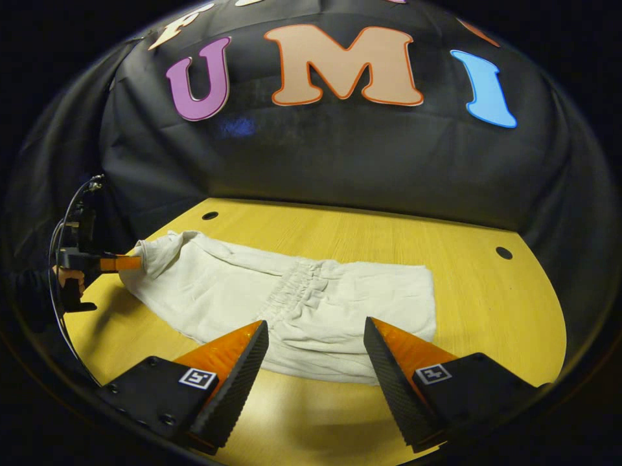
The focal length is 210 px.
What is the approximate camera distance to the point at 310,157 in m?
0.546

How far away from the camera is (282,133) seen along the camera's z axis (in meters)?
0.508

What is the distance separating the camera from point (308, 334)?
23.4 centimetres

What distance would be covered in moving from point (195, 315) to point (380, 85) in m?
0.676

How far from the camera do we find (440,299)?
11.77 inches

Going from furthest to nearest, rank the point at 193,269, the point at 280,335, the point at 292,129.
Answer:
the point at 292,129
the point at 193,269
the point at 280,335

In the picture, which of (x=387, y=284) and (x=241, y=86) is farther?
(x=241, y=86)

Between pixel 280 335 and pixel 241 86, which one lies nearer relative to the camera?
pixel 280 335

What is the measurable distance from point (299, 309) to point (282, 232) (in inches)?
11.44

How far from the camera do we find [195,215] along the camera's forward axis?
630 millimetres

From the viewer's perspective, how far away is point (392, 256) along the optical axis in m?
0.420

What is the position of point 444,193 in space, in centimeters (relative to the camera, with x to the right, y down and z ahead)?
(37.5, -12.7, 48.8)

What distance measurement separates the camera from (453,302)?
0.946 ft

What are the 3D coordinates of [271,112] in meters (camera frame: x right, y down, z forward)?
(-0.107, -0.369, 0.465)

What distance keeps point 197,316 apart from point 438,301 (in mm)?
415

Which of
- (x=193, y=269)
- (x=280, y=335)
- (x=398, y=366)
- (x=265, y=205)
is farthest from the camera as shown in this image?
(x=265, y=205)

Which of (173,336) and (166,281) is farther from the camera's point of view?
(166,281)

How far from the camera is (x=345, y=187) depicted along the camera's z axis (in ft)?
1.879

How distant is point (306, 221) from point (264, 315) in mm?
345

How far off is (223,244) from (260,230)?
0.385 feet

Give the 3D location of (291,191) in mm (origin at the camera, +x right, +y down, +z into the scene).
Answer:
(-61, -146, 625)

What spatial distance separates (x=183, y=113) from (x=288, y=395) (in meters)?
0.801

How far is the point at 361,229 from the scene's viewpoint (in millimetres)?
520
